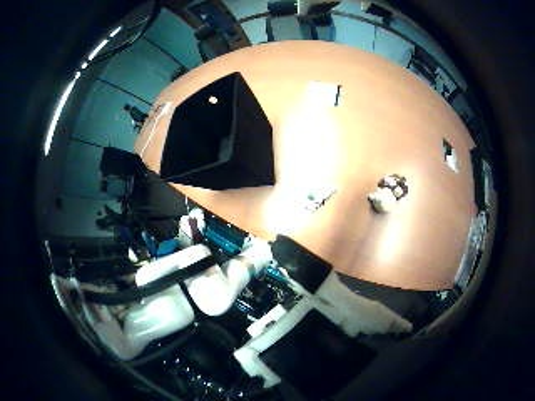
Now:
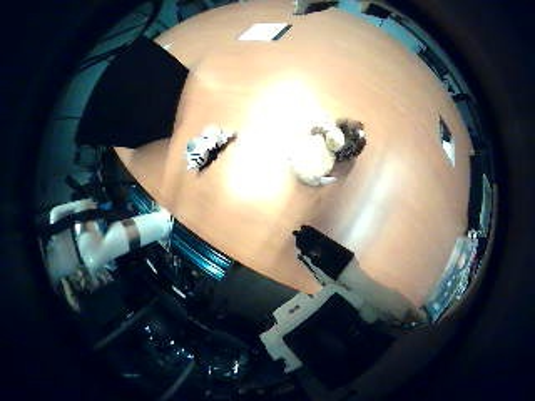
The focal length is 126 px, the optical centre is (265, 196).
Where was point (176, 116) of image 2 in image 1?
[273, 168]
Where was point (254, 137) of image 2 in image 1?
[348, 189]
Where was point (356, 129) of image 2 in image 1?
[404, 183]
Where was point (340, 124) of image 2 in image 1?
[397, 182]
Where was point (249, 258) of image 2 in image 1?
[348, 268]
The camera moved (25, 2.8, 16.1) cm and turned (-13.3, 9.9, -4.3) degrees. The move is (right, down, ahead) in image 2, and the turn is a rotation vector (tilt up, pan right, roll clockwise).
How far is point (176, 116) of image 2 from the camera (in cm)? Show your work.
Match in image 1: (273, 168)
Lens distortion: too large to triangulate
Depth ≈ 29.7 cm
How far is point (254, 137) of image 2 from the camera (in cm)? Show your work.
Match in image 1: (348, 189)
Lens distortion: too large to triangulate
Depth ≈ 26.1 cm
